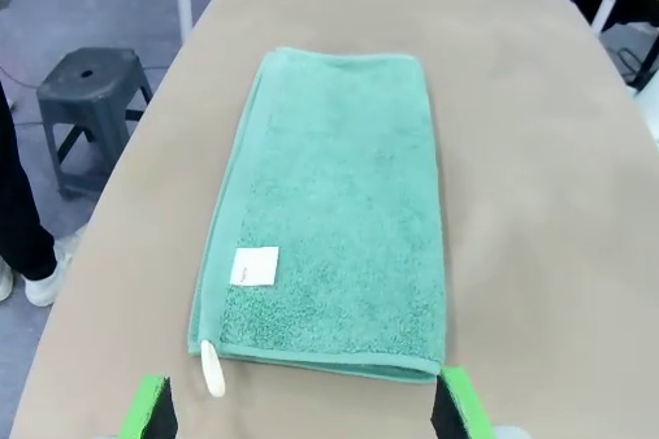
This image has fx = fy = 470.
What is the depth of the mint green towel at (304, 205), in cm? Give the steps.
Physical size ≈ 17.3 cm
Endpoints: (220, 194), (441, 223)
Size in pixels = √((441 − 220)² + (223 − 194)²) = 223 px
Distance from the camera = focal length × physical size ÷ size in pixels = 470 × 17.3 ÷ 223 = 36.5 cm
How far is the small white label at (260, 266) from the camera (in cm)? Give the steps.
Physical size ≈ 3.1 cm
Endpoints: (233, 266), (276, 266)
Size in pixels = 276 − 233 = 43 px
Distance from the camera = focal length × physical size ÷ size in pixels = 470 × 3.1 ÷ 43 = 33.9 cm
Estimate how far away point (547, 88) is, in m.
0.502
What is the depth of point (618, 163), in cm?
44.2
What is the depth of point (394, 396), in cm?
29.2
